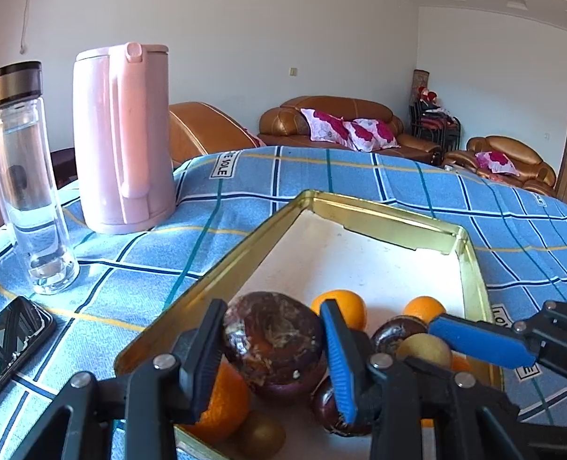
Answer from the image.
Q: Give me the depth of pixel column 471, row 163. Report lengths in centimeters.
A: 273.1
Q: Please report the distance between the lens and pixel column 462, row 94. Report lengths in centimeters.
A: 327.9
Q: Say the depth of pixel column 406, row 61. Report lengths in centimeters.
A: 353.3
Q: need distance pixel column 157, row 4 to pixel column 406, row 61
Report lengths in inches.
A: 139.8
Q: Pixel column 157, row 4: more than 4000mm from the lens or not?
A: No
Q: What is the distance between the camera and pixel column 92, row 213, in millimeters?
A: 302
